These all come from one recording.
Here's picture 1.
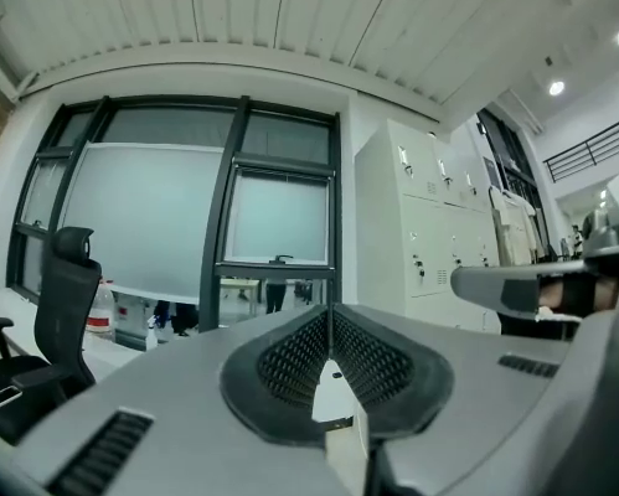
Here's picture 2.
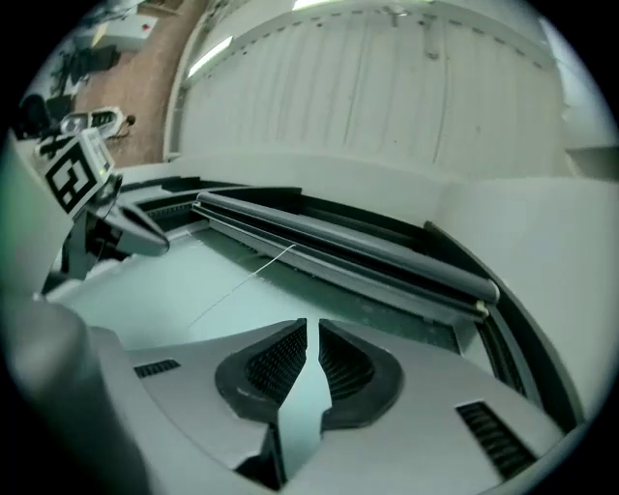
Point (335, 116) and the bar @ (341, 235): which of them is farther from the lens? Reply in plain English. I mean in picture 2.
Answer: That's point (335, 116).
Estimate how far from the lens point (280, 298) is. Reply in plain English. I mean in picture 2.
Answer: The depth is 23 cm.
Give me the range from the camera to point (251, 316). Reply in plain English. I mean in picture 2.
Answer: Looks like 19 cm.
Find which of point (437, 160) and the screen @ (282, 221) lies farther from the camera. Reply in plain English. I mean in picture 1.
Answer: The screen @ (282, 221) is farther.
